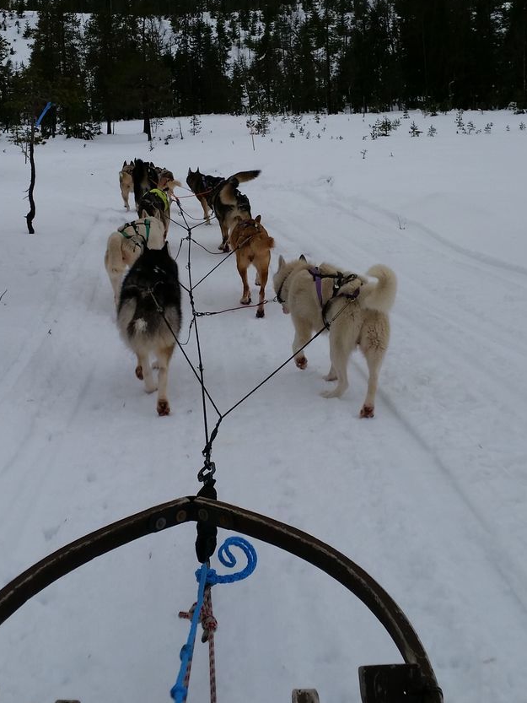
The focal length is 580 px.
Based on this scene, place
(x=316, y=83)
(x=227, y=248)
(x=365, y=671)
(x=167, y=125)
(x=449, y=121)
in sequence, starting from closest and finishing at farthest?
(x=365, y=671) < (x=227, y=248) < (x=449, y=121) < (x=167, y=125) < (x=316, y=83)

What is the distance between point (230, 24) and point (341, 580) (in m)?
77.0

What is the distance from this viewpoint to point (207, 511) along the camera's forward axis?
1.82 m

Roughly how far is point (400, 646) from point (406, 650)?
2 cm

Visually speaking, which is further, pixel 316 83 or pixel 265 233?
pixel 316 83

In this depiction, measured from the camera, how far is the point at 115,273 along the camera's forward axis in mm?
6592

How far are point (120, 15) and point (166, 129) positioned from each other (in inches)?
540

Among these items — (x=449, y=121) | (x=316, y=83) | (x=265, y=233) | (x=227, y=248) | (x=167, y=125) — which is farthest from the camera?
(x=316, y=83)

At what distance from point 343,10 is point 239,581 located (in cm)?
6829

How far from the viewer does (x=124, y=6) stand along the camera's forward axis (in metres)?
55.0

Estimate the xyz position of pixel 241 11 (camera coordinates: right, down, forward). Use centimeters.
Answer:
(-273, -4205, 6753)

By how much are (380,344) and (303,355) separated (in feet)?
3.83

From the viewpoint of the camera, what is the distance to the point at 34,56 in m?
16.4

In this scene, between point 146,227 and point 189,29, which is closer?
point 146,227

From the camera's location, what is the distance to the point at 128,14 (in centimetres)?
3752

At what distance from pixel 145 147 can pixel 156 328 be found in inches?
1094

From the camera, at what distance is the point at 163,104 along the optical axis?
35.4 metres

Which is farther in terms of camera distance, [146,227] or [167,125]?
[167,125]

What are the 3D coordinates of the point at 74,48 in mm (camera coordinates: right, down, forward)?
(-14226, -22755, 41242)

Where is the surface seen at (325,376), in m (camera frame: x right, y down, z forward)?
(0.54, 0.20, 5.03)

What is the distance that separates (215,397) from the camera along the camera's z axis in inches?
186

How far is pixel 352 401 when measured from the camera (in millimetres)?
4577

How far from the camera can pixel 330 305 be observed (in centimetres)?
442
